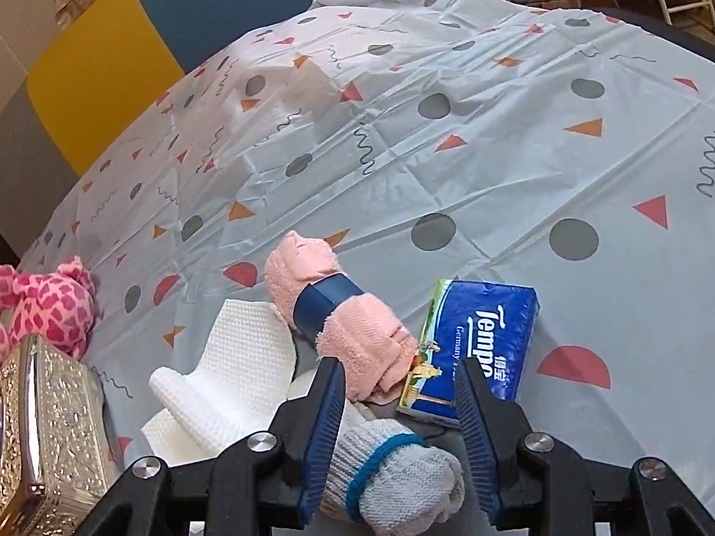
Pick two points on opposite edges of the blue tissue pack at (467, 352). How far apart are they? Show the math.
True size ≈ 5.2 cm
Endpoints: (420, 341), (524, 366)
Size in pixels = √((524 - 420)² + (366 - 341)²) = 107 px
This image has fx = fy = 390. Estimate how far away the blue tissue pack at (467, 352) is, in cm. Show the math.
Depth = focal length · true size / size in pixels = 390 · 5.2 / 107 = 19.0 cm
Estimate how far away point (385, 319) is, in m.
0.19
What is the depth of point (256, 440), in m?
0.08
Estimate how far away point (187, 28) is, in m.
0.65
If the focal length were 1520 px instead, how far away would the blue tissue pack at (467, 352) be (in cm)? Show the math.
Depth = focal length · true size / size in pixels = 1520 · 5.2 / 107 = 73.9 cm
